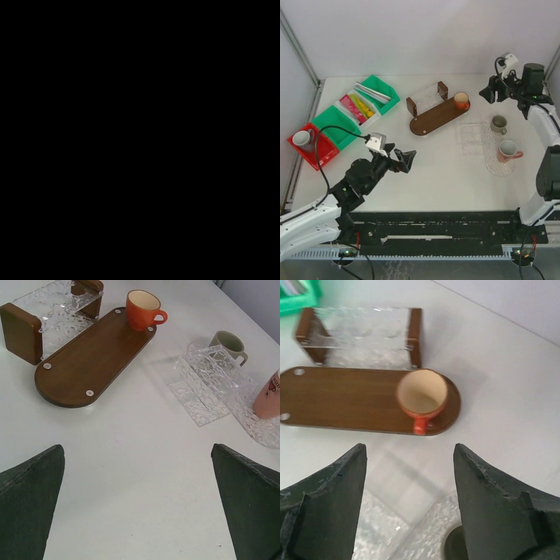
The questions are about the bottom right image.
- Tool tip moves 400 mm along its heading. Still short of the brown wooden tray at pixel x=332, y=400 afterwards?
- Nope.
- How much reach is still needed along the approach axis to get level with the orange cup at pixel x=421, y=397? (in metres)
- About 0.140 m.
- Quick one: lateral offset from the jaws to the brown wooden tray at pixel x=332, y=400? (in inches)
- 4.8 in left.
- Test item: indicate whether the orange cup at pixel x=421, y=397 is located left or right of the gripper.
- Right.
